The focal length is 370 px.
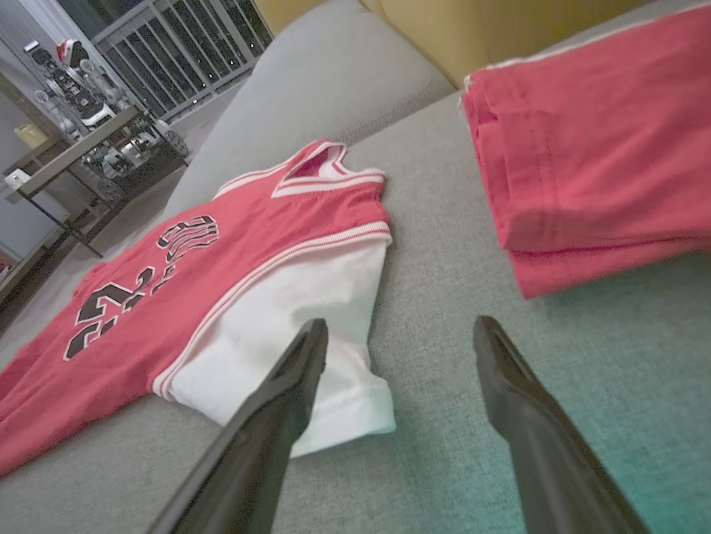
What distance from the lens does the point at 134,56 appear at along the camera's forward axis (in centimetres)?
299.4

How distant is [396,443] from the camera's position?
13.7 centimetres

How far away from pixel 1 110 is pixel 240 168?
119.85 inches

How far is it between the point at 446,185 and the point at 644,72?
11.3cm

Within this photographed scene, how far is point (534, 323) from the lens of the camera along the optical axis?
13.9 cm

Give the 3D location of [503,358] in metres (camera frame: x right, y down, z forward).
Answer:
(0.035, 0.021, 0.083)

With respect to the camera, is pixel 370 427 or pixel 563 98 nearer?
pixel 370 427

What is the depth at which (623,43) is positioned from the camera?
0.171m

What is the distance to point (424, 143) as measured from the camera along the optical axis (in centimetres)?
28.4

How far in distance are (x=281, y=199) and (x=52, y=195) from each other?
271.4cm

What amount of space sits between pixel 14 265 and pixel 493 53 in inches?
102.49

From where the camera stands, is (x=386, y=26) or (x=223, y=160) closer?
(x=223, y=160)

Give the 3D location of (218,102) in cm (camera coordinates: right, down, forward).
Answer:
(-113.8, -138.2, 321.3)

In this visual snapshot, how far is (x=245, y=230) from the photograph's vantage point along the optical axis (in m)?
0.283

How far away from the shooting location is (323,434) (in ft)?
0.448

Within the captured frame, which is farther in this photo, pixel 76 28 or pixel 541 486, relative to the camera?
pixel 76 28

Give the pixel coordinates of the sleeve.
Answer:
(304, 312)

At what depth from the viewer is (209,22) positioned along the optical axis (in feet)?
9.449
